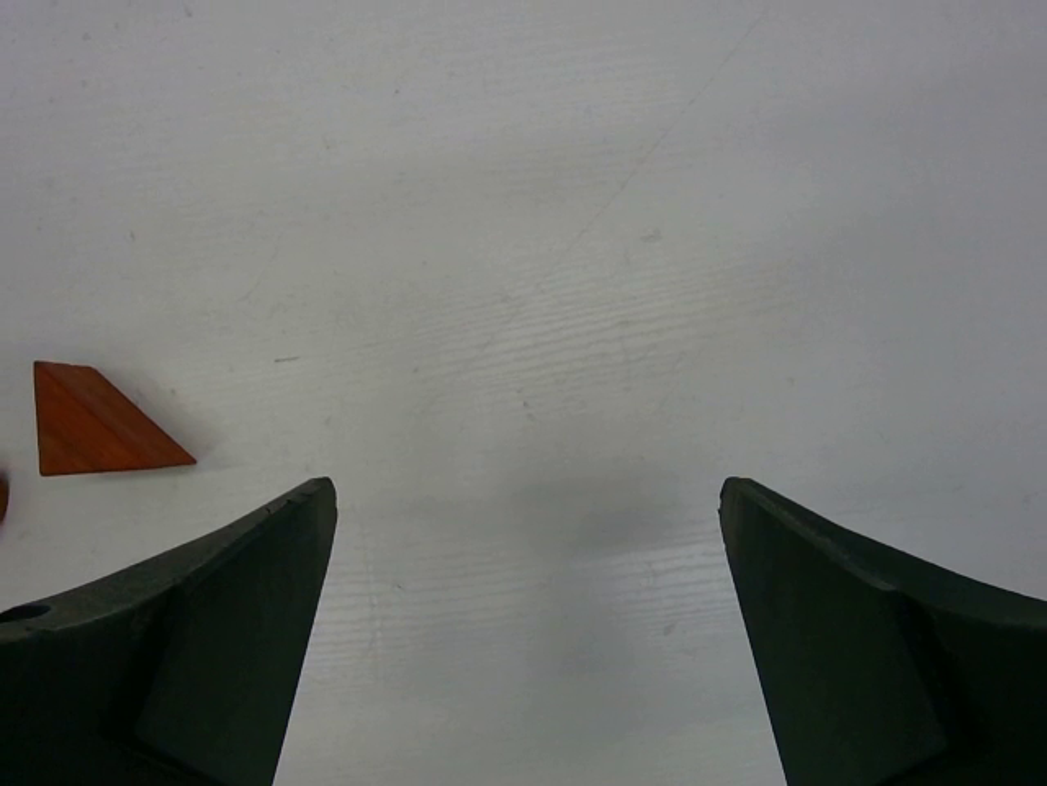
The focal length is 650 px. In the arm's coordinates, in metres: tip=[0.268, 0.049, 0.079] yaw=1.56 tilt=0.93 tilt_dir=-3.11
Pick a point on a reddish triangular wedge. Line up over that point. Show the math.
Reddish triangular wedge: pixel (92, 429)
Spot straight below the gripper: (550, 462)
Offset right in the image ≈ -0.161 m
Offset up in the image ≈ 0.012 m
Image right, in the arm's axes = (cos(yaw), sin(yaw)) = (cos(1.56), sin(1.56)) = (0.011, 1.000)
Image up, in the arm's axes = (-sin(yaw), cos(yaw)) = (-1.000, 0.011)
Move = offset right × image right + offset up × image up = -0.161 × (0.011, 1.000) + 0.012 × (-1.000, 0.011) = (-0.014, -0.161) m
Target = tip + move = (0.268, 0.049) + (-0.014, -0.161) = (0.254, -0.112) m
Distance to move = √((-0.014)² + (-0.161)²) = 0.162 m
Lined up before the move (within 0.02 m)? 0.162 ≥ 0.02, so no
